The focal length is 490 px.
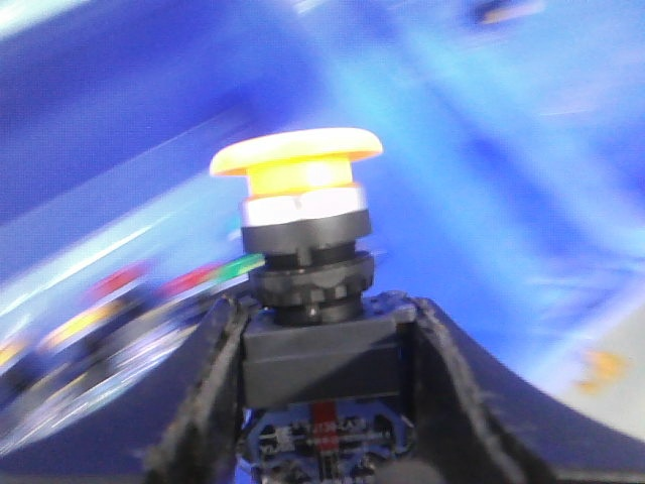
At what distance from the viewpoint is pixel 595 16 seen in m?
0.51

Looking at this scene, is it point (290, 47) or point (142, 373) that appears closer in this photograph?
point (290, 47)

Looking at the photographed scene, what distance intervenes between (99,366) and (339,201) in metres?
0.31

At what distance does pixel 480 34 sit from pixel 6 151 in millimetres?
427

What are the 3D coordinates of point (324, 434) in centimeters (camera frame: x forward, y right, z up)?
(9.5, 0.0, -4.1)

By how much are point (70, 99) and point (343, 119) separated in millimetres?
193

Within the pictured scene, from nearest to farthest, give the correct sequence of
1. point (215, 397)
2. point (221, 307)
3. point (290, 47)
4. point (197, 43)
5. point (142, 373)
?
1. point (215, 397)
2. point (221, 307)
3. point (290, 47)
4. point (142, 373)
5. point (197, 43)

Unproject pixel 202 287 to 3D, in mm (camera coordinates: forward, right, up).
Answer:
(365, -89, -50)

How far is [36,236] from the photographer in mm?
405

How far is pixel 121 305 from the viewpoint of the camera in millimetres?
361

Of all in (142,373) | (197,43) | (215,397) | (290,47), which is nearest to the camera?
(215,397)

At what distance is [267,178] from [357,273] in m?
0.03

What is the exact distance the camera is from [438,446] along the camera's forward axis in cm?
8.4

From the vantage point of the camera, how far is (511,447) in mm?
61

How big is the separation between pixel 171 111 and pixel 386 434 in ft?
1.22

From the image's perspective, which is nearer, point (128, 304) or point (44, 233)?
point (128, 304)

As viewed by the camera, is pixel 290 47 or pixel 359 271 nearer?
pixel 359 271

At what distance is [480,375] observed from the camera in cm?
7.7

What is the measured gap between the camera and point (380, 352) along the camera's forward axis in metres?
0.09

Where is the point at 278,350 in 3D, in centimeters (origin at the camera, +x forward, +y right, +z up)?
(9.3, -0.8, -2.4)

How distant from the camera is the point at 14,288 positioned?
38.9cm

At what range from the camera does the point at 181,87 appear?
39.7cm

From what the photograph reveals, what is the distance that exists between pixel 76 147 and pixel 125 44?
0.10 metres
